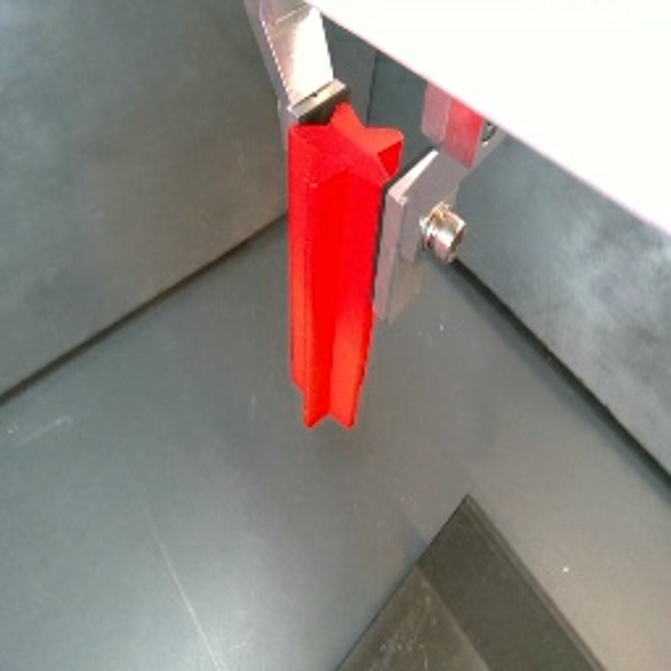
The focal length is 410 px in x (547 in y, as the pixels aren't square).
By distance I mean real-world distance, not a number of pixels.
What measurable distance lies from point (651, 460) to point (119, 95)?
383mm

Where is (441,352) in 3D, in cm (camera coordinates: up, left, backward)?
(-0.7, -8.0, -28.7)

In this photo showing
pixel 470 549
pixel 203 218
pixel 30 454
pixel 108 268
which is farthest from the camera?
pixel 203 218

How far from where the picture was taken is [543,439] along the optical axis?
26.2 centimetres

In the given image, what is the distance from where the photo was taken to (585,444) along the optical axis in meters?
0.263

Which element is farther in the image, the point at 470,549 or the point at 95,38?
the point at 95,38

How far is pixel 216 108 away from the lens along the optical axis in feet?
0.958

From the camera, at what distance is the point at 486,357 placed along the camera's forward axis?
28.8 centimetres

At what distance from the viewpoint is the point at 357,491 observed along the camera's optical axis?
0.240m

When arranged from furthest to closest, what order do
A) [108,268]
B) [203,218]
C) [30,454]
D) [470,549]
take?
[203,218], [108,268], [30,454], [470,549]

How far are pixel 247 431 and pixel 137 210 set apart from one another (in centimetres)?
13.4

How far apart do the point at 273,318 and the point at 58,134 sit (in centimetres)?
15.6

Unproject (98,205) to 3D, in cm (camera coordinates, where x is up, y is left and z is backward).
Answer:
(6.4, 14.7, -26.0)

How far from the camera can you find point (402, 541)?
229 mm

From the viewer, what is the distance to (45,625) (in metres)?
0.201

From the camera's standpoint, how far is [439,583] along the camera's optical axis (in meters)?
0.211

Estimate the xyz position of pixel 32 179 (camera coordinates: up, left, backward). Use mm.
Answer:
(71, 175, -242)

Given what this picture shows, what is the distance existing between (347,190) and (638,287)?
8.92 inches

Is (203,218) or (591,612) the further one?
(203,218)

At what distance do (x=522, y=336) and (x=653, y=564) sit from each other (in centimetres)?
12.5

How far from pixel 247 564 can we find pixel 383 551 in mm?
74

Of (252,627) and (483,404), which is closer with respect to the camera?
(252,627)

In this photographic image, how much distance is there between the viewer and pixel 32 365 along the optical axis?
0.822 ft
